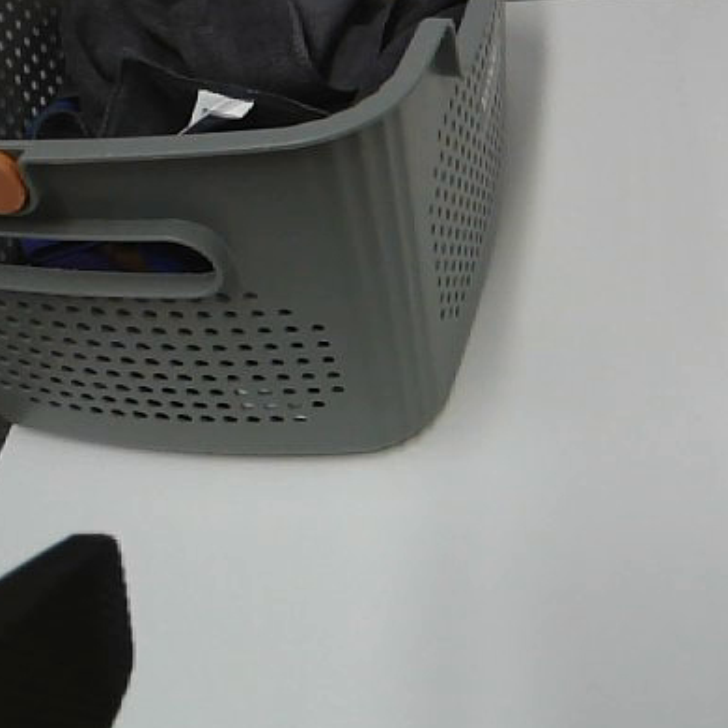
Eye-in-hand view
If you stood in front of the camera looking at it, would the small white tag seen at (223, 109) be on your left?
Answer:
no
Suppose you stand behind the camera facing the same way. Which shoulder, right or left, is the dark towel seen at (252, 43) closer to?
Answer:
left
